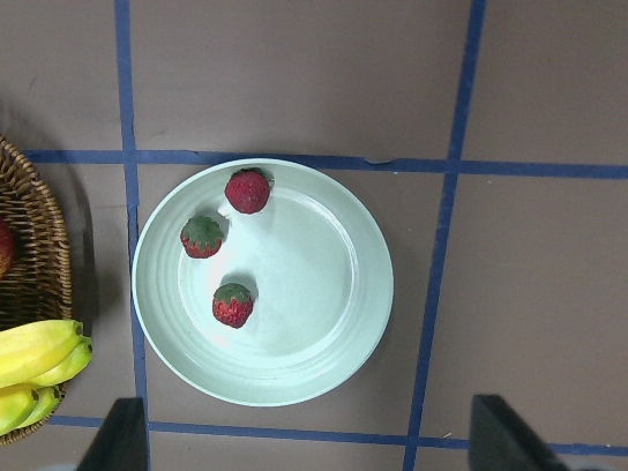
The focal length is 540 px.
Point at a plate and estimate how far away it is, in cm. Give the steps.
Position in the image: (329, 290)
Edges: (132, 282), (393, 282)
Apparent size = 393 − 132 = 261 px
Physical size ≈ 19.5 cm
Distance = focal length × physical size ÷ apparent size = 540 × 19.5 ÷ 261 = 40.3 cm
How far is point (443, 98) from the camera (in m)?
0.377
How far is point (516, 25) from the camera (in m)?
0.359
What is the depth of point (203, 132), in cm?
39.3
